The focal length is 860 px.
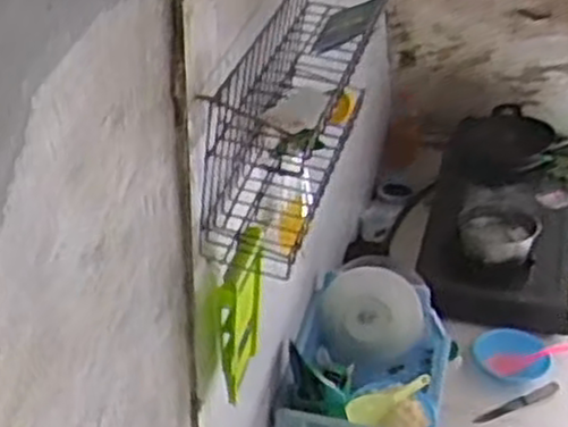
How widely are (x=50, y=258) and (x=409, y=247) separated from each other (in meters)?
2.035

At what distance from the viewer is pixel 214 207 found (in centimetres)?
100.8

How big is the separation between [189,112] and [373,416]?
105.6 centimetres

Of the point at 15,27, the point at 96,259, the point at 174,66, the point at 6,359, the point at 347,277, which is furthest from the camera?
the point at 347,277

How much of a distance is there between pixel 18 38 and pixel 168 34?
274 millimetres

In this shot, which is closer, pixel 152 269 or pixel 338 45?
pixel 152 269

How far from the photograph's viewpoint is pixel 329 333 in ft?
6.335

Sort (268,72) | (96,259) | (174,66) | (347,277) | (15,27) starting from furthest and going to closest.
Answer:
(347,277), (268,72), (174,66), (96,259), (15,27)

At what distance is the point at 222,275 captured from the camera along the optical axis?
0.998m

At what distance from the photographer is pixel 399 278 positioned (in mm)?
1898

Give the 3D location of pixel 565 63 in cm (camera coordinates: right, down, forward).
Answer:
(71.5, -38.8, 248.4)

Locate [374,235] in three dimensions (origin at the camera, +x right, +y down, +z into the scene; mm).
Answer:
(252, 66, 2587)

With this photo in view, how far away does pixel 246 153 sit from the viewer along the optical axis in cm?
104.2

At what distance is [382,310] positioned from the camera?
1900 millimetres

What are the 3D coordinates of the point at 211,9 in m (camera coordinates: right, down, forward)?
(-0.073, -0.200, 0.864)

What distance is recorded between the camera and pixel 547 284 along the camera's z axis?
7.615 feet

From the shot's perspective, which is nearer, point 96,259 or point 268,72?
point 96,259

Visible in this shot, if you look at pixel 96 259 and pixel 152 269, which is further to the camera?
pixel 152 269

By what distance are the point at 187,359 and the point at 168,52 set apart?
0.403 m

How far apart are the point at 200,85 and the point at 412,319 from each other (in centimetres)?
113.9

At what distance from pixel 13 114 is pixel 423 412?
133.7 centimetres

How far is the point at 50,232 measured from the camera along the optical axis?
0.616 metres

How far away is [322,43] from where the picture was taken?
1.108 metres
